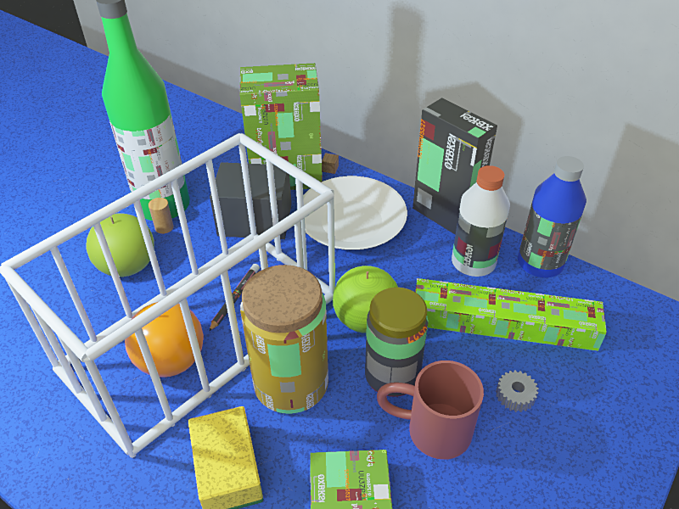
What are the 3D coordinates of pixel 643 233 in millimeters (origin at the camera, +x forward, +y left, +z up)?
(1155, -528, 36)

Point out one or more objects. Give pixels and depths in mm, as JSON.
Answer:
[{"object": "cylinder", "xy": [160, 215], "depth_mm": 884}, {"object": "sponge", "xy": [224, 461], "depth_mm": 630}]

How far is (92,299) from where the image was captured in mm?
826

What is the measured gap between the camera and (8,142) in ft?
3.467

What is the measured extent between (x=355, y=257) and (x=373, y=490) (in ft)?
1.092

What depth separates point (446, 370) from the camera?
66.9 cm

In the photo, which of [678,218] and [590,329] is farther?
[678,218]

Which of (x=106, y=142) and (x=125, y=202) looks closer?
(x=125, y=202)

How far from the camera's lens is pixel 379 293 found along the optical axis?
0.672 meters

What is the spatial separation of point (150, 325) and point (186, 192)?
0.284 meters

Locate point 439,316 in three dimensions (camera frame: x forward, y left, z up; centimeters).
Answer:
(77.2, -11.6, -7.2)

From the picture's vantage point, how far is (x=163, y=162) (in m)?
0.863

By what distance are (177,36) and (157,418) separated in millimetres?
1141

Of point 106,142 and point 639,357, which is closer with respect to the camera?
point 639,357

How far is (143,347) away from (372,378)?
24.5cm

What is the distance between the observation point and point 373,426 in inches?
27.55

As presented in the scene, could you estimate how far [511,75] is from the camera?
1.123m

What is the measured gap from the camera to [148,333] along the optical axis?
695mm
